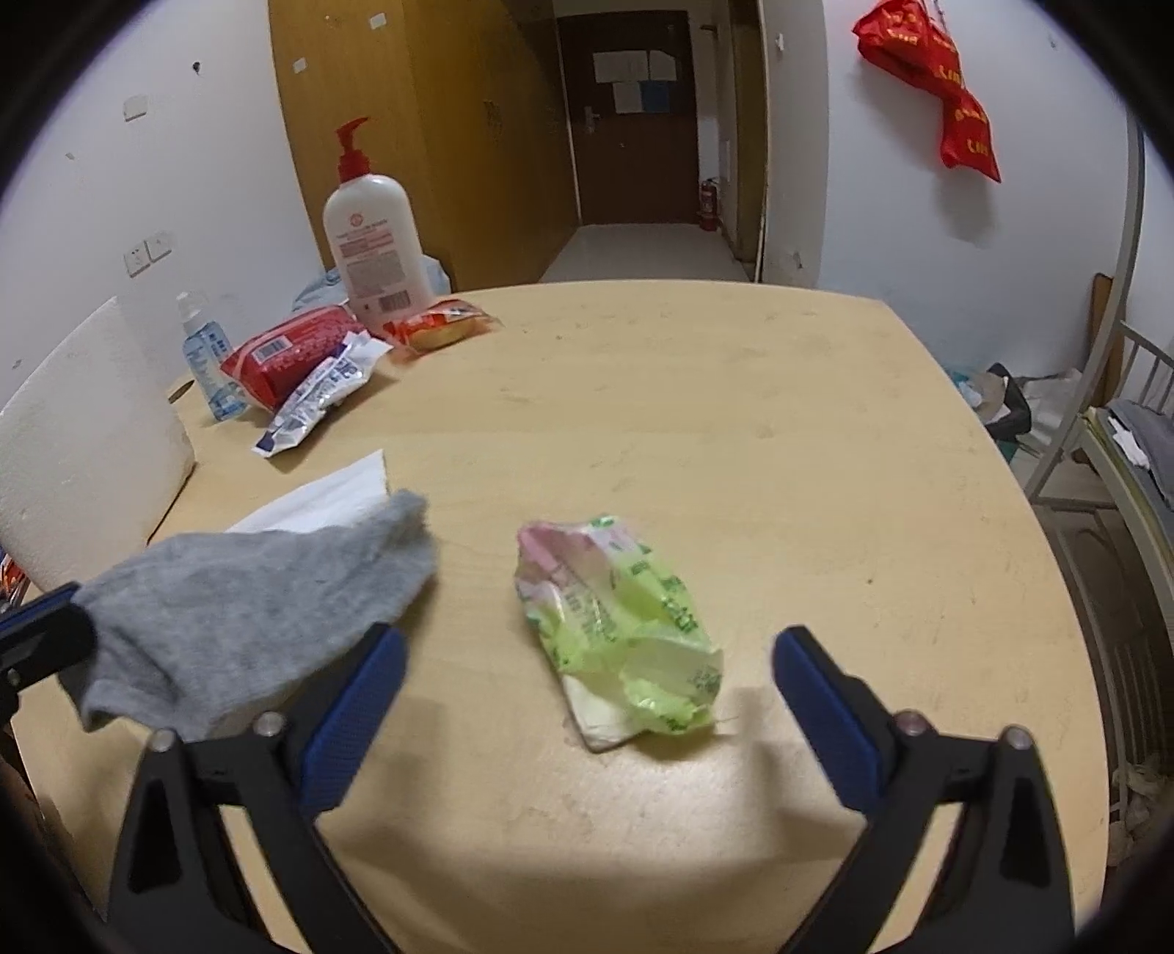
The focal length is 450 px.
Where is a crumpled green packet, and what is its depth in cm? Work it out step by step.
Location: (624, 624)
Endpoints: (548, 659), (689, 593)
Apparent size = √((689 − 548)² + (659 − 593)²) = 156 px
Actual size ≈ 4.8 cm
Distance = focal length × actual size / apparent size = 450 × 4.8 / 156 = 13.8 cm
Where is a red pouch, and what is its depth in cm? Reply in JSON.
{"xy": [294, 353], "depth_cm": 27.4}
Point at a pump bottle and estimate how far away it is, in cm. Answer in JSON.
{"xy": [375, 235], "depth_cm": 28.6}
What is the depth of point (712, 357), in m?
0.27
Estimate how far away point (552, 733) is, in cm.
12.8
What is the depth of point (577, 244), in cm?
299.6
